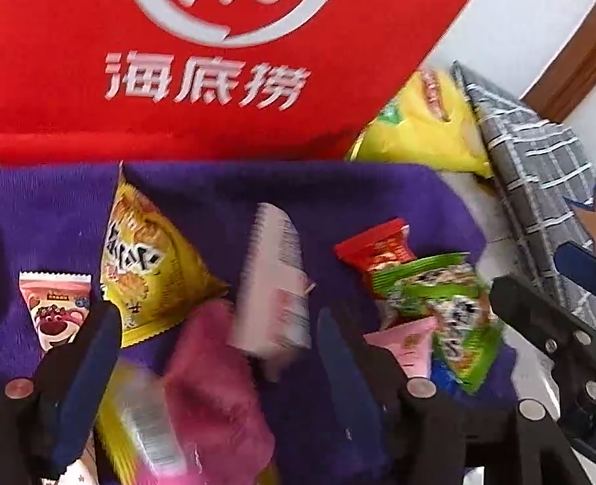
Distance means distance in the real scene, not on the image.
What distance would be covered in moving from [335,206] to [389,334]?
0.094m

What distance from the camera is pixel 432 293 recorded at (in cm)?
21.3

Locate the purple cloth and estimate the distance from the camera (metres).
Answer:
(16, 210), 0.178 metres

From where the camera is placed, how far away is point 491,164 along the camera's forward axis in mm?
367

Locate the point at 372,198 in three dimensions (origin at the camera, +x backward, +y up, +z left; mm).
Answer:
(-278, 29, -52)

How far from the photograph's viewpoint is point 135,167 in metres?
0.197

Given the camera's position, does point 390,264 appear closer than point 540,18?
Yes

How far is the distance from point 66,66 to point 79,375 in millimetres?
131

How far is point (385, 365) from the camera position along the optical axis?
0.092 metres

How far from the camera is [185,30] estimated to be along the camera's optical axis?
14.2cm

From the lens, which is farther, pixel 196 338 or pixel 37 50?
pixel 196 338

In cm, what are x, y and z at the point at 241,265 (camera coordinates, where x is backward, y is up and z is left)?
(-23.4, -1.4, 3.3)

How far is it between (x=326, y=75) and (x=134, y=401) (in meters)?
0.167

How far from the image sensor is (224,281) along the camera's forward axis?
0.736 feet

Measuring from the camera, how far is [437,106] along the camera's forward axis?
0.328m

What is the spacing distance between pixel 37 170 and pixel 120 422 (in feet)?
0.435

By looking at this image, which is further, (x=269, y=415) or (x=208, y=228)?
(x=208, y=228)

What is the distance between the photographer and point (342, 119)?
22.3 centimetres
